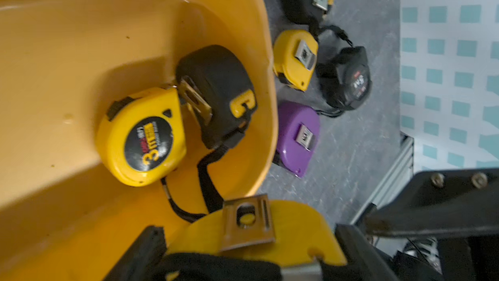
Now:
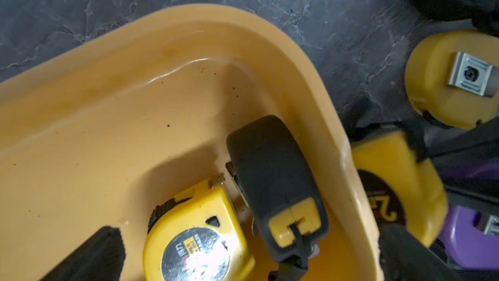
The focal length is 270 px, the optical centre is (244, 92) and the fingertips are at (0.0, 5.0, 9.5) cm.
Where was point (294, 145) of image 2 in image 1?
[239, 62]
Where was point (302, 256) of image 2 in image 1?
[245, 123]
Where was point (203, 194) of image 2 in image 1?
[161, 92]
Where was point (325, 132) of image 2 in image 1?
[262, 53]
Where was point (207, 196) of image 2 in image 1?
[165, 93]
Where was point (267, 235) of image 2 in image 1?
[227, 111]
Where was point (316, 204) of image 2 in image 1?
[253, 93]
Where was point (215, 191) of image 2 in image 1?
[171, 91]
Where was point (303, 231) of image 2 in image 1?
[249, 106]
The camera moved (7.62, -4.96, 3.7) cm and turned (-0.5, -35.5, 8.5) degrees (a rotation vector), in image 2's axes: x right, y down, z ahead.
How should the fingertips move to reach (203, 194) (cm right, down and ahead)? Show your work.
Match in image 1: (161, 92)
Lens distortion: small
Corrected for the turn = (161, 92) rotated by (0.5, 35.5, -8.5) degrees = (334, 89)
Disparity in x = 334 - 203 = 131 px
Pixels from centre = 334 - 244 = 90 px
Depth = (focal length * move right - pixels from centre * move ahead) / disparity = (270 * 7.62 - 90 * 3.7) / 131 = (2057.4 - 333) / 131 = 1724.4 / 131 = 13.2 cm
Right of the camera ≈ -2.0 cm
Down from the camera ≈ 4.7 cm
Offset = (right, down, depth) - fingertips = (-2.0, 4.7, 13.2) - (0.0, 5.0, 9.5) = (-2.0, -0.3, 3.7) cm
Between the fingers? no
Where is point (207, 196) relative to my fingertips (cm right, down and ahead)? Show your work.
Match in image 1: (165, 93)
Lens distortion: small
Corrected for the turn = (165, 93) rotated by (0.5, 35.5, -8.5) degrees = (338, 89)
Disparity in x = 338 - 207 = 131 px
Pixels from centre = 338 - 244 = 94 px
Depth = (focal length * move right - pixels from centre * move ahead) / disparity = (270 * 7.62 - 94 * 3.7) / 131 = (2057.4 - 347.8) / 131 = 1709.6 / 131 = 13.1 cm
Right of the camera ≈ -1.8 cm
Down from the camera ≈ 4.7 cm
Offset = (right, down, depth) - fingertips = (-1.8, 4.7, 13.1) - (0.0, 5.0, 9.5) = (-1.8, -0.3, 3.6) cm
Between the fingers? no
